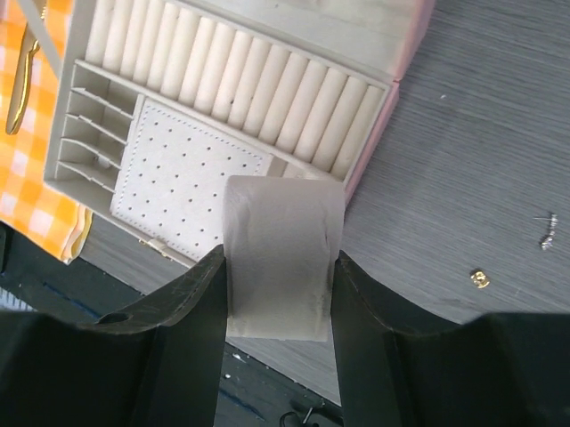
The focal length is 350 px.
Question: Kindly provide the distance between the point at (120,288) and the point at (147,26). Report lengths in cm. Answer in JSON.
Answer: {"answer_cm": 27.4}

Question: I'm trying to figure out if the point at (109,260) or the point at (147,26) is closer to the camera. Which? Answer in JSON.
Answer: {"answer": "point at (147,26)"}

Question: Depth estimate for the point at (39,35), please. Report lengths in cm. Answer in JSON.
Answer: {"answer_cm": 22.6}

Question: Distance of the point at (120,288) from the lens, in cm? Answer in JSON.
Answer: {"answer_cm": 38.7}

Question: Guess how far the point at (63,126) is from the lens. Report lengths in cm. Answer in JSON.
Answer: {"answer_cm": 27.0}

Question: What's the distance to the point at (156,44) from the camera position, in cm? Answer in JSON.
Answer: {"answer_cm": 24.2}

